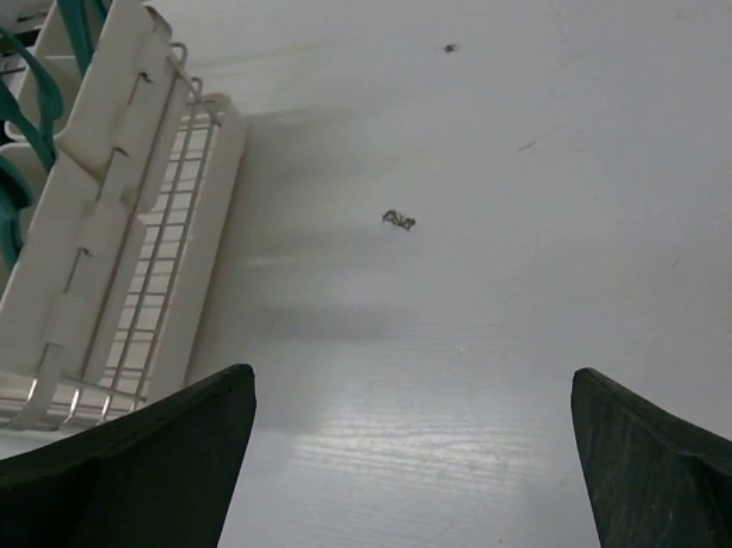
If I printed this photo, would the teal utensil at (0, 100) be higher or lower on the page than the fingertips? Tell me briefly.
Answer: In the photo, the teal utensil at (0, 100) appears higher than the fingertips.
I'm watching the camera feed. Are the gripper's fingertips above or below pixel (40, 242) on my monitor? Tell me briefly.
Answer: The gripper's fingertips appear below pixel (40, 242) in the camera image.
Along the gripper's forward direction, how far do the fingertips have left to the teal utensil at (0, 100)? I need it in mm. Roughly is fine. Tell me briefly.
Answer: 172 mm forward.
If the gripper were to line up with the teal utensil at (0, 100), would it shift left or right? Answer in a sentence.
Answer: I'd say left.
